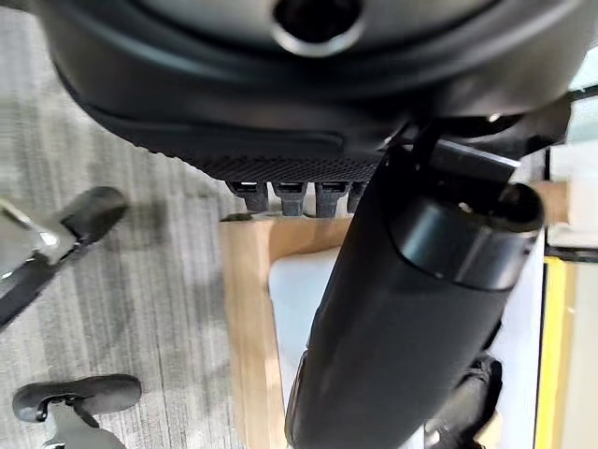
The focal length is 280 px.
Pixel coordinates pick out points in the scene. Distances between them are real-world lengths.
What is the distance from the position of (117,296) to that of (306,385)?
58.3 centimetres

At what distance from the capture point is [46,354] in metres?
0.477

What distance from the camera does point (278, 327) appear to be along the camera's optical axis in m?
0.504

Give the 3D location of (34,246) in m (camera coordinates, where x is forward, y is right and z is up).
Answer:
(0.250, -0.246, -0.008)

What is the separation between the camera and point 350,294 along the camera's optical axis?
0.209 feet

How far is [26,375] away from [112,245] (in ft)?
0.809

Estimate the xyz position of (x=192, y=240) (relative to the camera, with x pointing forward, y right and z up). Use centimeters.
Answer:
(59.7, -25.3, -0.8)

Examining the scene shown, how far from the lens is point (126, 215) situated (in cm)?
53.4

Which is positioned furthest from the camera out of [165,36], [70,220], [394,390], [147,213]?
[147,213]

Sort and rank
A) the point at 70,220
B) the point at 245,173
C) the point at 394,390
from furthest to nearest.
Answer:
1. the point at 70,220
2. the point at 245,173
3. the point at 394,390

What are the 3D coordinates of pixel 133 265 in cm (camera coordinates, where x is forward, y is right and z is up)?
(54.1, -34.1, -5.4)

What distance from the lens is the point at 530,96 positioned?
4.7 cm

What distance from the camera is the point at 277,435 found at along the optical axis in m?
0.527

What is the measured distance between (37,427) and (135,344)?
0.615 ft

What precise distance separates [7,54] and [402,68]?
700 mm

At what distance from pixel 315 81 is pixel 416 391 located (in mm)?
69

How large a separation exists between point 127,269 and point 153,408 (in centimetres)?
28.1

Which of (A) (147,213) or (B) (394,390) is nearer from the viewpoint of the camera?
(B) (394,390)

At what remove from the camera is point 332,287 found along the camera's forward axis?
70mm

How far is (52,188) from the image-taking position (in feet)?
1.568

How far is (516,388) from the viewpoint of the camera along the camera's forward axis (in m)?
0.552

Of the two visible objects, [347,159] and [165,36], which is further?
[347,159]

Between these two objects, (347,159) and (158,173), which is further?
(158,173)
